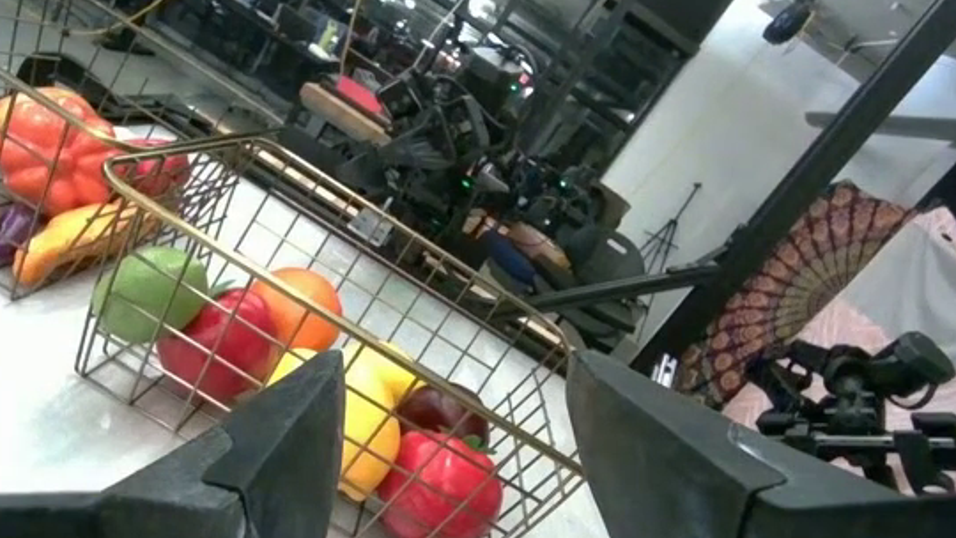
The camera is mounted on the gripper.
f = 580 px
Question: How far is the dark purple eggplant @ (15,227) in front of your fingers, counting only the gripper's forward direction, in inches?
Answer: roughly 9.3 in

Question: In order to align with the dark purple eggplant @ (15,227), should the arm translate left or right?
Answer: left

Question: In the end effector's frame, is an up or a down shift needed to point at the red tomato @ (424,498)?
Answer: down

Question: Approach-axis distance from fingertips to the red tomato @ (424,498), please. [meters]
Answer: roughly 0.149 m

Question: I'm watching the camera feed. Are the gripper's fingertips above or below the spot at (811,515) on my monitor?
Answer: above

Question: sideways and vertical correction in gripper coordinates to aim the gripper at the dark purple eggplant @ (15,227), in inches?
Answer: left by 9.7 in, down by 1.2 in

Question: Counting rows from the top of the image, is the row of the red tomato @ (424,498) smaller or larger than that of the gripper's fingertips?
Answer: larger

